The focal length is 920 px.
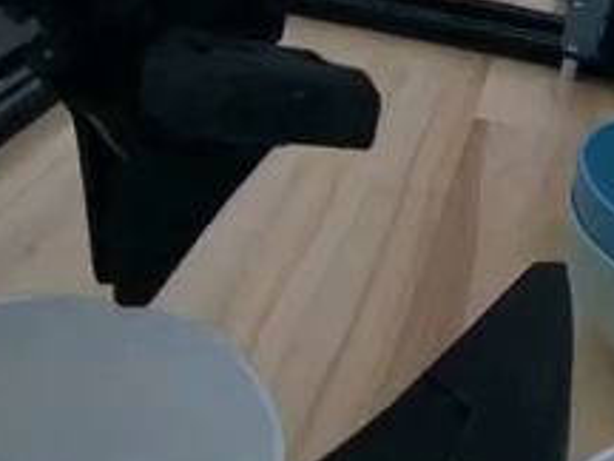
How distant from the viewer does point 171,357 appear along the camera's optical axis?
0.340 metres

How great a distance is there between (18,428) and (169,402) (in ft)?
0.174

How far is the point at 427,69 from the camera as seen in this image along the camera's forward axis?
71.4 cm

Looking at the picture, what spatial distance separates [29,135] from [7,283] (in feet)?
0.464

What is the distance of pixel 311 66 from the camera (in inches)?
9.60

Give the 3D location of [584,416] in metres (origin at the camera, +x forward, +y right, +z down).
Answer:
(0.407, 0.124, 0.085)

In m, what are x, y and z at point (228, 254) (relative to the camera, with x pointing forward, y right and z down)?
(0.495, -0.037, 0.012)

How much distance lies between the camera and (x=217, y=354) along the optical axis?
329 mm

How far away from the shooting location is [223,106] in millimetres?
241

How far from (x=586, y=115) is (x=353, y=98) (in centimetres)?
46.6

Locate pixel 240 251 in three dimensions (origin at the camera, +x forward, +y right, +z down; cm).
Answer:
(49.8, -3.1, 1.0)

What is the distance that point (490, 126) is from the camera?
0.641 metres

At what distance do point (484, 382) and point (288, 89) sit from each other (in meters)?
0.176

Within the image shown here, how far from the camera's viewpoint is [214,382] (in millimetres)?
329

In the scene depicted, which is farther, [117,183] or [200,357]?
[200,357]

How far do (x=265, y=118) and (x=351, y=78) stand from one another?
25 millimetres

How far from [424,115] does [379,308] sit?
0.221m

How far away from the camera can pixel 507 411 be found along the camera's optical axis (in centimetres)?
6.8

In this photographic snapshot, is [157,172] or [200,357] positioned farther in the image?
[200,357]

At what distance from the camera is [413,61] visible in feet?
2.389
